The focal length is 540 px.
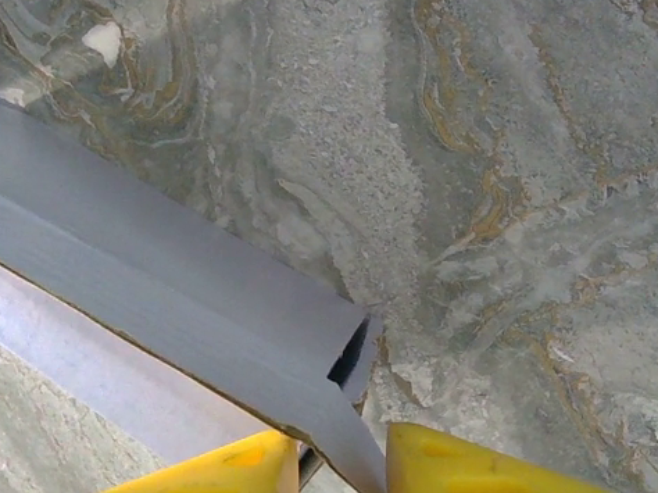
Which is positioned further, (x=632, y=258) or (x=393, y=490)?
(x=632, y=258)

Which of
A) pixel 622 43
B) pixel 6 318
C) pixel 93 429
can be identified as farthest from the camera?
pixel 93 429

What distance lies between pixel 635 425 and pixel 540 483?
0.192m

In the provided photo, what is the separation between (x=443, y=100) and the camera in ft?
0.774

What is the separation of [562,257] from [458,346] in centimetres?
5.8

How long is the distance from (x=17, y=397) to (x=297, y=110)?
198mm

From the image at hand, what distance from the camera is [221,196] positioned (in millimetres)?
252

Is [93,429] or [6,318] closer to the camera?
[6,318]

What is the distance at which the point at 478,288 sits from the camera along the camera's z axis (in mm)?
234

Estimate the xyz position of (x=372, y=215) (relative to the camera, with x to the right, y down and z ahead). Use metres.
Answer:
(0.019, -0.014, 0.241)

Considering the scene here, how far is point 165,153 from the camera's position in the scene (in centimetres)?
25.6

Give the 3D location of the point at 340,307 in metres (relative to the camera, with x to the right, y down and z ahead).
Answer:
(0.005, 0.026, 0.233)

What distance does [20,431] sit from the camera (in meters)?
0.269

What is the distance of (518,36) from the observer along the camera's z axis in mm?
231

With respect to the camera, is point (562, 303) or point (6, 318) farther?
point (562, 303)

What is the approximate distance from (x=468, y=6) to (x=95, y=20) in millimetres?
176

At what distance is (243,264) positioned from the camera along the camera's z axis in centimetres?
22.0

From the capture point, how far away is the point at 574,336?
0.229 metres

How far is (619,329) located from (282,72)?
0.185 metres

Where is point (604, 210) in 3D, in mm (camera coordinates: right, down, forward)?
(116, -15, 226)

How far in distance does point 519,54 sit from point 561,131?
3.7 cm

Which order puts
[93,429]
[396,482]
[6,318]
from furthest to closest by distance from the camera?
[93,429] → [6,318] → [396,482]

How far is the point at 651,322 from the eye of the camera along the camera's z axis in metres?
0.224
